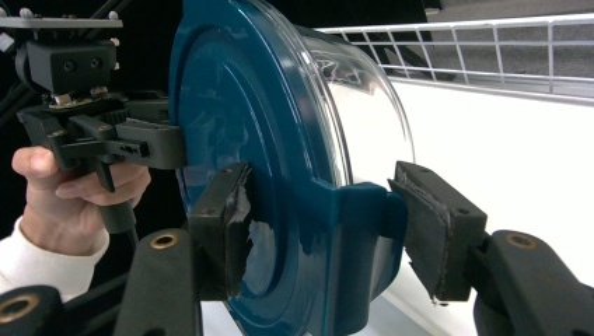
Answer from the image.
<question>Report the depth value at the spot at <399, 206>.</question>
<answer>0.087 metres</answer>
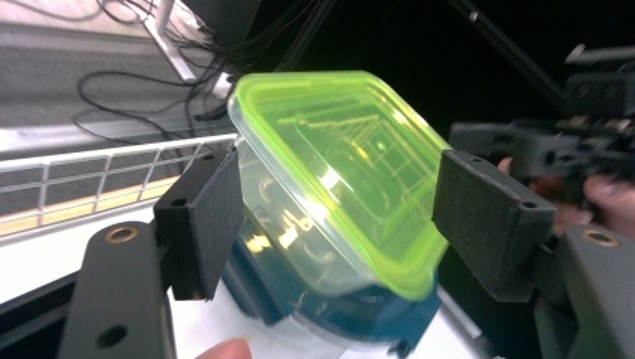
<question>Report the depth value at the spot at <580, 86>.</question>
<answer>0.259 metres</answer>
